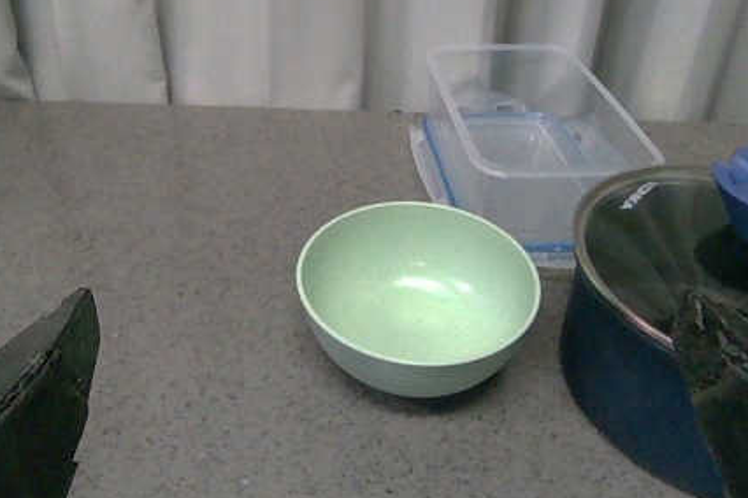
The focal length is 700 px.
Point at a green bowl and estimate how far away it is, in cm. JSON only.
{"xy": [417, 290], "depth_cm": 45.1}
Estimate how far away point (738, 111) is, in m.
0.713
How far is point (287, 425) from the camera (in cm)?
37.6
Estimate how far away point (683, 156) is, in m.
0.641
